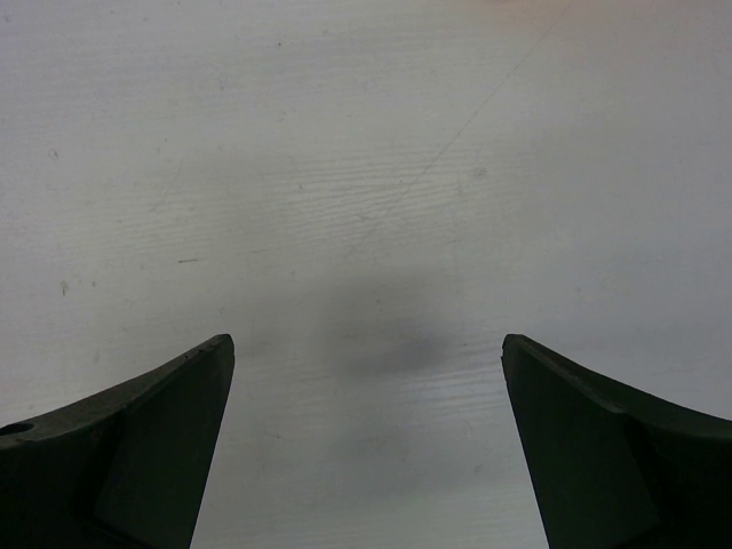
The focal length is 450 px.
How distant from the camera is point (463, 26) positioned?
0.679 feet

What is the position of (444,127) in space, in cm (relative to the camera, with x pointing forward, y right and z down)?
(21.2, 3.3, -7.3)

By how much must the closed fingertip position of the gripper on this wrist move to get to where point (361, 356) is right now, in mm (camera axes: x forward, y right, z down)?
(71, -5, 18)

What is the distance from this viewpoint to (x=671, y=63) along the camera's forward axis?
0.21m

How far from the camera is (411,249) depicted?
0.711 feet

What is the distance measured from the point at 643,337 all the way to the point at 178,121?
0.25m

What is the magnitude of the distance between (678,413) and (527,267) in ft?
0.47

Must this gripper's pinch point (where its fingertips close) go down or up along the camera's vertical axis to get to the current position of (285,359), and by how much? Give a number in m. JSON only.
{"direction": "down", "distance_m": 0.020}

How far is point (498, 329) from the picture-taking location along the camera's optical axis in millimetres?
220

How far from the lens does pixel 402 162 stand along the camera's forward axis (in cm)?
21.3

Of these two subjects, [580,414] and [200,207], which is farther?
[200,207]

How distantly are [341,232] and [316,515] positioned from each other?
14.3 cm

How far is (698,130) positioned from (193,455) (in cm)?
25.2

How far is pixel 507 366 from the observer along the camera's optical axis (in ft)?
0.47

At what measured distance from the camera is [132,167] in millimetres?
213

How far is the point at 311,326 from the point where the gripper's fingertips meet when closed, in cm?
7.6

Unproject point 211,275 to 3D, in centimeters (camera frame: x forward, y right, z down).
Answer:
(21.7, -7.9, -0.3)

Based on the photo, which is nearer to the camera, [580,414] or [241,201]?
[580,414]

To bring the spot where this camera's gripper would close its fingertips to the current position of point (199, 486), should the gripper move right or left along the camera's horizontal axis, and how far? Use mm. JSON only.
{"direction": "left", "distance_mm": 45}

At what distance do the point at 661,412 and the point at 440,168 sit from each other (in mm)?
155

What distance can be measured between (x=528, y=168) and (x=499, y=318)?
7.3 centimetres

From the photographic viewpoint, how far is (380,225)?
0.22 m

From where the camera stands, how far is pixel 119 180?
0.21m

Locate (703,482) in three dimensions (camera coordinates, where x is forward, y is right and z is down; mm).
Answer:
(60, 44, 27)

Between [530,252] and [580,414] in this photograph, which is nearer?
[580,414]
